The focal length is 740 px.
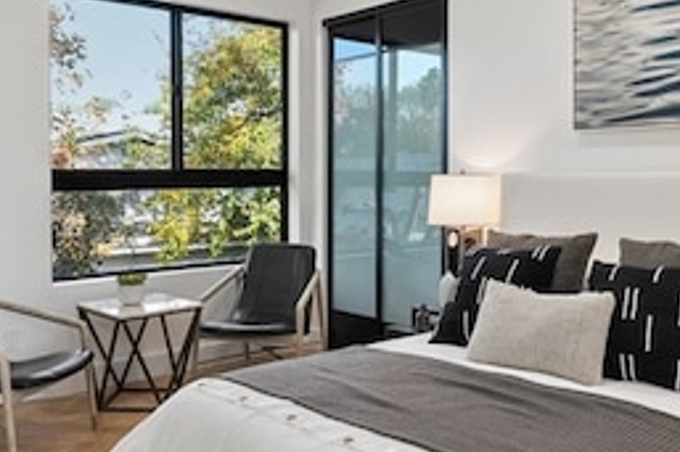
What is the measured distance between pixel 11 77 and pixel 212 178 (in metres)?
1.51

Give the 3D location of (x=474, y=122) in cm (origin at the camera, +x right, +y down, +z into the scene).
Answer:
(80, -62, 433)

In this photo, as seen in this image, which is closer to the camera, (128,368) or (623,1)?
(623,1)

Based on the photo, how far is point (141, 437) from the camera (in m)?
2.44

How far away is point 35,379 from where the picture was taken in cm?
348

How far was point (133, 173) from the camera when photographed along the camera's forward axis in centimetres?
477

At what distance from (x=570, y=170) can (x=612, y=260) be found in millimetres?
585

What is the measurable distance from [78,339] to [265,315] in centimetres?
115

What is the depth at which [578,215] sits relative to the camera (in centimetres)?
360

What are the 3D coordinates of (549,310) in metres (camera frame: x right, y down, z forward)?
(0.75, 0.30, 2.69)

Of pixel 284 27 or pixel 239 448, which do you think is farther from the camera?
pixel 284 27

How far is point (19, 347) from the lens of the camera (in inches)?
168

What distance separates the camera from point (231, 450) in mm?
2107

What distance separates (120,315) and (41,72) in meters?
1.53

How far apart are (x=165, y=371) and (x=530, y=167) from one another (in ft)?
8.79

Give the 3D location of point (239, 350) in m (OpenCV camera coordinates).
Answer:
(-0.73, 0.88, 5.34)

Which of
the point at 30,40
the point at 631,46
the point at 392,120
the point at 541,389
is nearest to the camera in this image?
the point at 541,389

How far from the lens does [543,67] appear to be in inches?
155

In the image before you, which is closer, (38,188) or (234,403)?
(234,403)

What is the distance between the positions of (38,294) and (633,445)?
3498 millimetres

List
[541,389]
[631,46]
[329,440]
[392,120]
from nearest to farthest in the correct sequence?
[329,440]
[541,389]
[631,46]
[392,120]

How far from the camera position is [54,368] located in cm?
357

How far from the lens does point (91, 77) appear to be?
4.59 m
